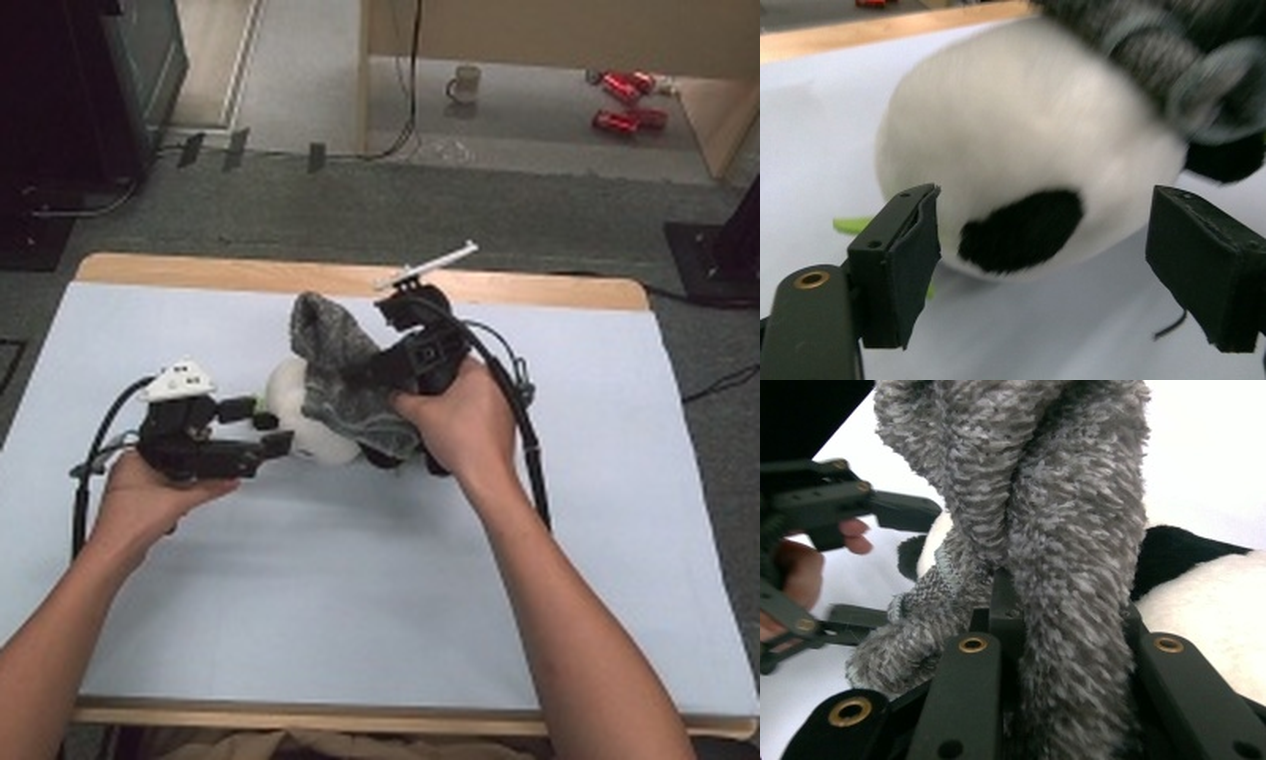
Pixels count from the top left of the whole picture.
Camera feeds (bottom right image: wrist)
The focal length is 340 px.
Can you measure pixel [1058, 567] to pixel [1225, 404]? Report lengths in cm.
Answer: distance from pixel [1058, 567] to pixel [1225, 404] is roughly 25.8 cm
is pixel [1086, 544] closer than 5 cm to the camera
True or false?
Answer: False
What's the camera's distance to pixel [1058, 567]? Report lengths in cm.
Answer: The estimated depth of pixel [1058, 567] from the camera is 7.4 cm.
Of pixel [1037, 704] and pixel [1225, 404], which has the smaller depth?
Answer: Comparing pixel [1037, 704] with pixel [1225, 404], the nearer to the camera is pixel [1037, 704].
